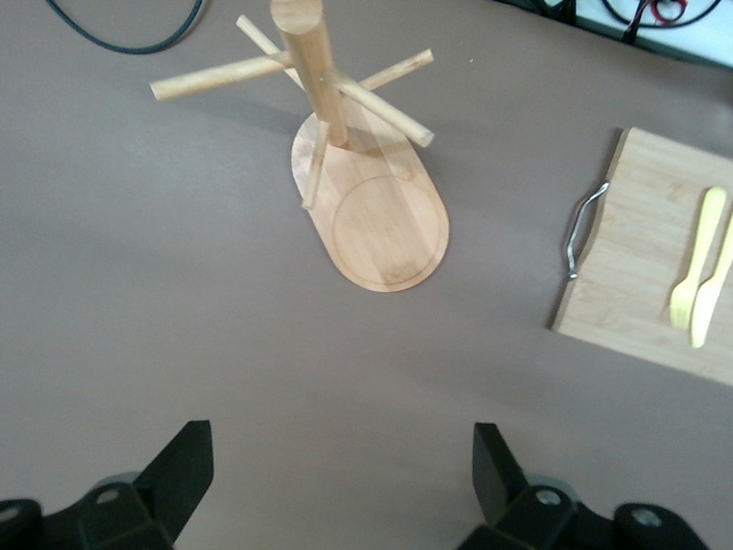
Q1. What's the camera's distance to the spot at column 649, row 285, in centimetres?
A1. About 49.9 centimetres from the camera.

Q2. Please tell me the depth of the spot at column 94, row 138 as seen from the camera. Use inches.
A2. About 19.3 inches from the camera.

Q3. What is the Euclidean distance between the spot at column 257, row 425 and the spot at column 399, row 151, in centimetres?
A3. It comes to 35.9 centimetres.

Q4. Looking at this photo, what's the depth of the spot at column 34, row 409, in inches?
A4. Roughly 20.6 inches from the viewpoint.

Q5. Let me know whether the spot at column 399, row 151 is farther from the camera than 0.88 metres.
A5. no

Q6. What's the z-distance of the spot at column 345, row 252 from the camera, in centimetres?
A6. Around 49.9 centimetres.

